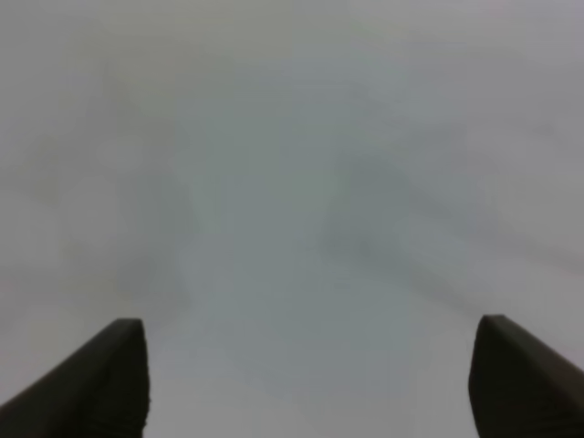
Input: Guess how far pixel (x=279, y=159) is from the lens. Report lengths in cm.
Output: 24.2 centimetres
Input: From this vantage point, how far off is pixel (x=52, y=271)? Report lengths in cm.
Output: 22.7 centimetres
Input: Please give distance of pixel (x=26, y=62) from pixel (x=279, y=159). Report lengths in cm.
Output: 12.3 centimetres
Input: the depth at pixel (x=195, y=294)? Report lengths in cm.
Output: 22.6 centimetres
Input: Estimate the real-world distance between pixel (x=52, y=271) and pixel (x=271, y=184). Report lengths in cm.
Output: 9.6 centimetres
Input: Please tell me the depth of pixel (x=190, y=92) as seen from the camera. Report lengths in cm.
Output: 25.2 centimetres
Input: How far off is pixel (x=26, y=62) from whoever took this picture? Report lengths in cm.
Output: 25.3 centimetres
